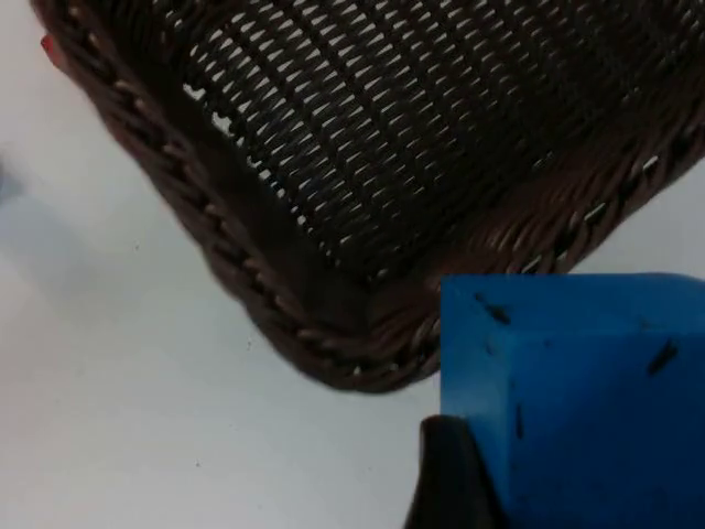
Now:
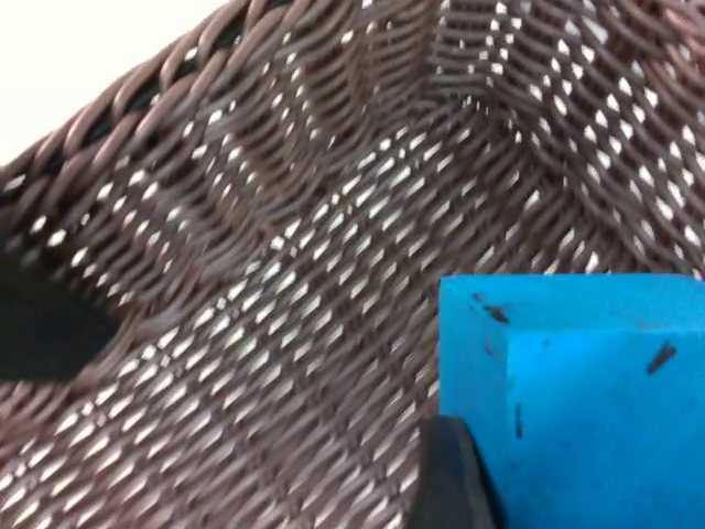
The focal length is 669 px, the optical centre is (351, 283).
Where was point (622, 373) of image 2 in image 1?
moved
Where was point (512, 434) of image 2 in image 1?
moved
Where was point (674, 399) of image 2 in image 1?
moved
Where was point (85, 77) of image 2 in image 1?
out of view
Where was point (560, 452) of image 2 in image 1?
moved
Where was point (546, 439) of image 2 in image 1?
moved
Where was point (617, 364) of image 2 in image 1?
moved
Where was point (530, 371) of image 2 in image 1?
moved
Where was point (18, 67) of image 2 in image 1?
out of view
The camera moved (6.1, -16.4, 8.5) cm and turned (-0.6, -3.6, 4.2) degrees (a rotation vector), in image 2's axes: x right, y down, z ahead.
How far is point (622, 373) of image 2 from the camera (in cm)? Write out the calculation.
Match in image 1: it moved, so can't triangulate
Depth ≈ 8.4 cm
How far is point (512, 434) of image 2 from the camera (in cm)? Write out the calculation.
Match in image 1: it moved, so can't triangulate
Depth ≈ 8.5 cm
